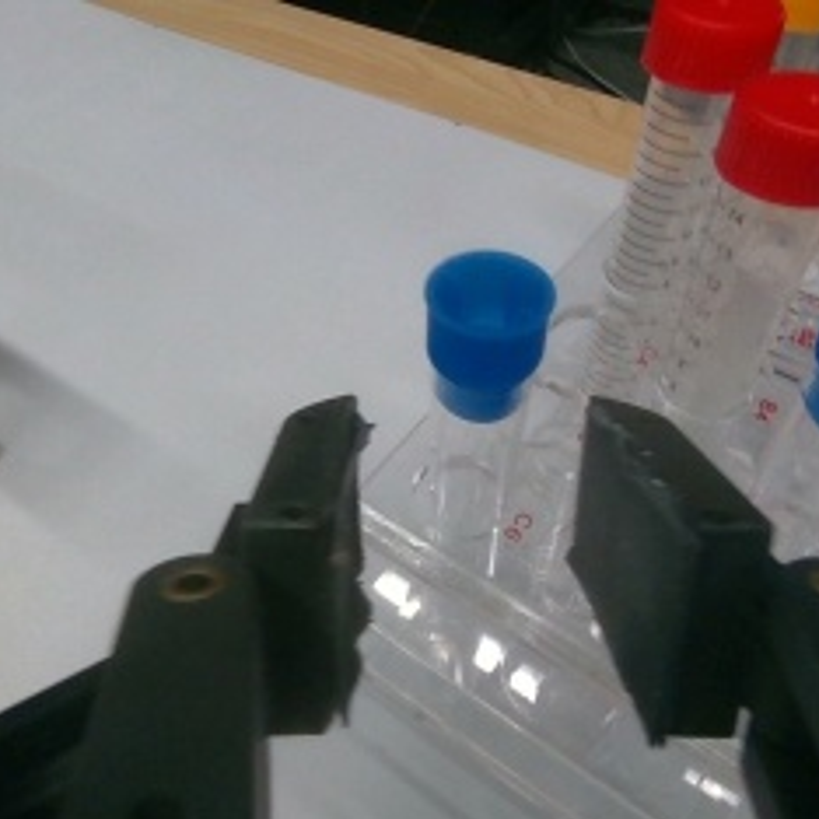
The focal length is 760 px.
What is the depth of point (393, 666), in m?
0.180
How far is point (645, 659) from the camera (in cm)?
8.0
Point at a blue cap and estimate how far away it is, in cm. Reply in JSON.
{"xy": [491, 292], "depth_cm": 9.7}
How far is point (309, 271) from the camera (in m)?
0.281
